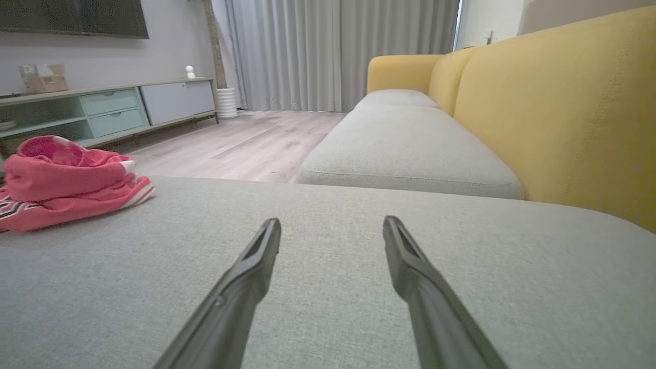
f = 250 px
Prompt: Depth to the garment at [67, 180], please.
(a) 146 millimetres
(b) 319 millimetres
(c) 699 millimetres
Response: b

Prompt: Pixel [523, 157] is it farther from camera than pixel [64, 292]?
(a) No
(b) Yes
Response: b

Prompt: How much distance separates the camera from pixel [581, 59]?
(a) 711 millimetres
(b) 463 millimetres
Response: b

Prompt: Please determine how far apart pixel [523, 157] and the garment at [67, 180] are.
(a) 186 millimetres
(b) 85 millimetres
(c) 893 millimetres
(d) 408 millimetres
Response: c

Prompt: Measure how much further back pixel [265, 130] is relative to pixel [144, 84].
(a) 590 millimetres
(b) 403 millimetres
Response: a

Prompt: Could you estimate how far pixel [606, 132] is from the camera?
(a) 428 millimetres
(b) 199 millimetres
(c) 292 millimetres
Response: a

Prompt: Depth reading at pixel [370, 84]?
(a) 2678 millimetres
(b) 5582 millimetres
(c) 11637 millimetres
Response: a

